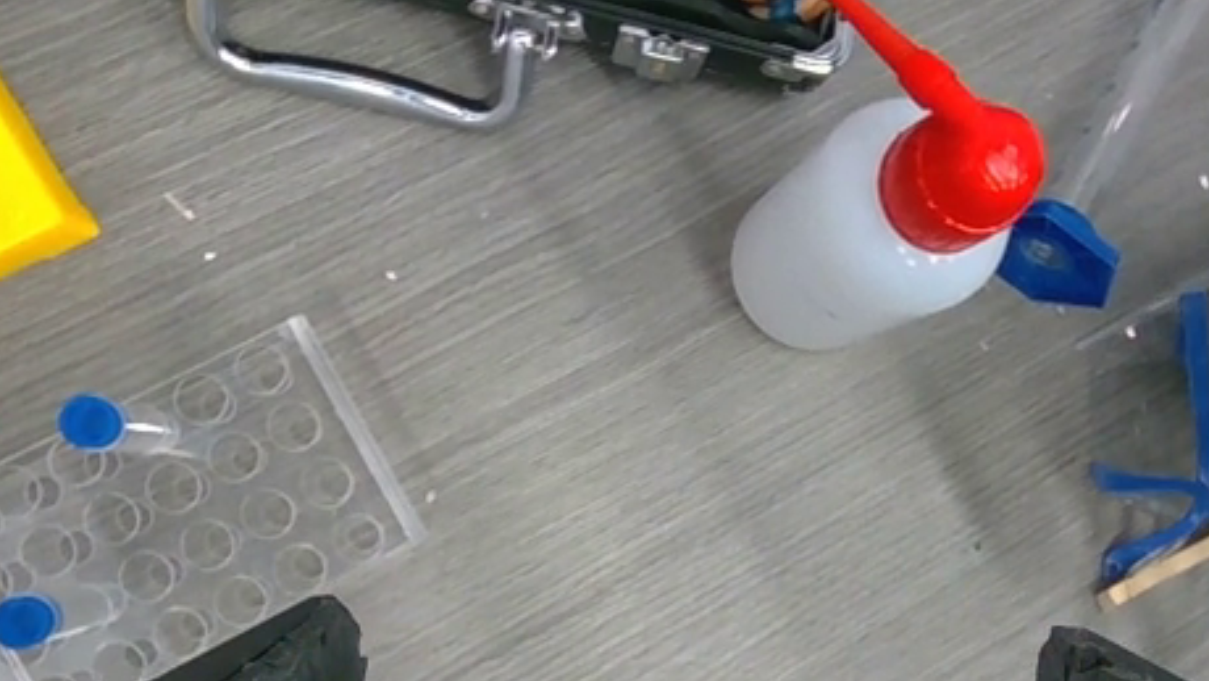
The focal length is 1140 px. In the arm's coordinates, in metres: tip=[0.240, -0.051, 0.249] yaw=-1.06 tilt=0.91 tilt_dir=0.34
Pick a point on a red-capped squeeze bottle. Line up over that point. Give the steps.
Red-capped squeeze bottle: at (868, 240)
Going straight down, the gripper lands at: (556, 566)
Gap right in the image ≈ 0.072 m
Gap up in the image ≈ 0.088 m
Image right, in the arm's axes = (cos(yaw), sin(yaw)) = (cos(-1.06), sin(-1.06)) = (0.489, -0.872)
Image up, in the arm's axes = (-sin(yaw), cos(yaw)) = (0.872, 0.489)
Move = gap right × image right + gap up × image up = 0.072 × (0.489, -0.872) + 0.088 × (0.872, 0.489) = (0.112, -0.020) m
Target = tip + move = (0.240, -0.051) + (0.112, -0.020) = (0.352, -0.071) m
Distance to move = √(0.112² + (-0.020)²) = 0.114 m
Already lined up (within 0.02 m)? 0.114 ≥ 0.02, so no
